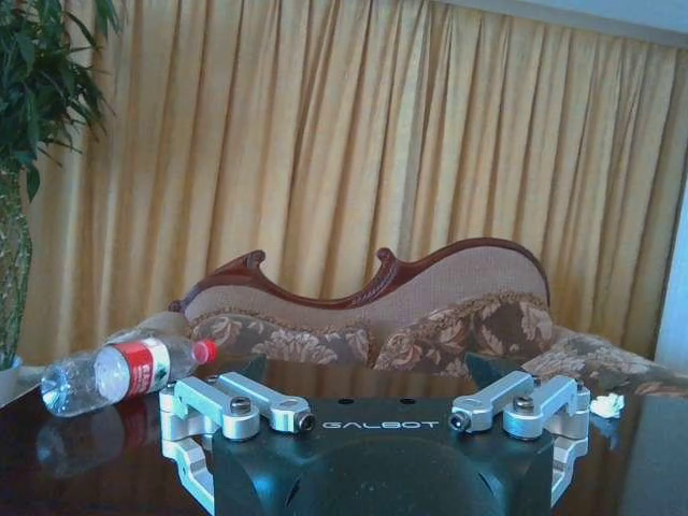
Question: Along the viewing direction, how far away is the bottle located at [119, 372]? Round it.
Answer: 46 centimeters

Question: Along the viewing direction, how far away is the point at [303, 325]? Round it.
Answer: 173 centimeters

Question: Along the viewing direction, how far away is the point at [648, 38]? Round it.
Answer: 249 centimeters

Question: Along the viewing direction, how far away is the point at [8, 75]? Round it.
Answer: 148 centimeters

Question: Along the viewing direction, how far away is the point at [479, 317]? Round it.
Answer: 167 centimeters

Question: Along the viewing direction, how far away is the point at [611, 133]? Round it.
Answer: 252 centimeters

